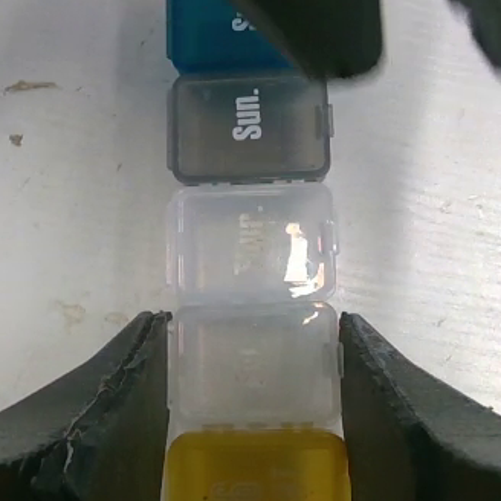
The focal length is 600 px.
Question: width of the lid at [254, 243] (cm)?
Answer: Roughly 2.8 centimetres.

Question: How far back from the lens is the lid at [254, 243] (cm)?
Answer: Roughly 14.3 centimetres.

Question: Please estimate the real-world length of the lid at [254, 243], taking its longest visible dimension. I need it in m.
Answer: Roughly 0.041 metres.

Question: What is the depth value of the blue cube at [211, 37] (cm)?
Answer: Roughly 14.8 centimetres.

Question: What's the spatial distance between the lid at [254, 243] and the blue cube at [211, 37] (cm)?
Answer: Roughly 5.2 centimetres.

